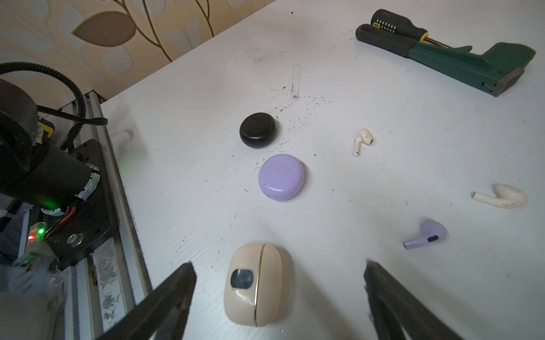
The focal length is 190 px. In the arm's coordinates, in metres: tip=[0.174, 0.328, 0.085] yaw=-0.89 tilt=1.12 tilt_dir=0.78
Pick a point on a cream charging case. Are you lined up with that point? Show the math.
Cream charging case: at (253, 282)
Spot straight below the gripper: (297, 292)
Gap right in the picture ≈ -0.029 m
Gap up in the picture ≈ 0.004 m
Picture right, in the arm's axes = (cos(yaw), sin(yaw)) = (cos(-0.89), sin(-0.89)) = (0.629, -0.777)
Picture up, in the arm's axes = (-sin(yaw), cos(yaw)) = (0.777, 0.629)
Move = gap right · picture right + gap up · picture up = -0.029 · (0.629, -0.777) + 0.004 · (0.777, 0.629) = (-0.015, 0.025) m
Target = tip + move = (0.174, 0.328) + (-0.015, 0.025) = (0.159, 0.353) m
Length of the move = √((-0.015)² + 0.025²) = 0.029 m
Lined up (within 0.02 m)? 0.029 ≥ 0.02, so no
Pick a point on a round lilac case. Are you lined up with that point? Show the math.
Round lilac case: at (281, 176)
Spot straight below the gripper: (297, 292)
Gap right in the picture ≈ -0.008 m
Gap up in the picture ≈ 0.092 m
Picture right, in the arm's axes = (cos(yaw), sin(yaw)) = (cos(-0.89), sin(-0.89)) = (0.629, -0.777)
Picture up, in the arm's axes = (-sin(yaw), cos(yaw)) = (0.777, 0.629)
Move = gap right · picture right + gap up · picture up = -0.008 · (0.629, -0.777) + 0.092 · (0.777, 0.629) = (0.066, 0.064) m
Target = tip + move = (0.174, 0.328) + (0.066, 0.064) = (0.240, 0.392) m
Length of the move = √(0.066² + 0.064²) = 0.092 m
Lined up (within 0.02 m)? 0.092 ≥ 0.02, so no
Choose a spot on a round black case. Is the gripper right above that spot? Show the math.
Round black case: at (258, 129)
Spot straight below the gripper: (297, 292)
Gap right in the picture ≈ -0.037 m
Gap up in the picture ≈ 0.162 m
Picture right, in the arm's axes = (cos(yaw), sin(yaw)) = (cos(-0.89), sin(-0.89)) = (0.629, -0.777)
Picture up, in the arm's axes = (-sin(yaw), cos(yaw)) = (0.777, 0.629)
Move = gap right · picture right + gap up · picture up = -0.037 · (0.629, -0.777) + 0.162 · (0.777, 0.629) = (0.103, 0.131) m
Target = tip + move = (0.174, 0.328) + (0.103, 0.131) = (0.277, 0.459) m
Length of the move = √(0.103² + 0.131²) = 0.167 m
Lined up (within 0.02 m)? 0.167 ≥ 0.02, so no
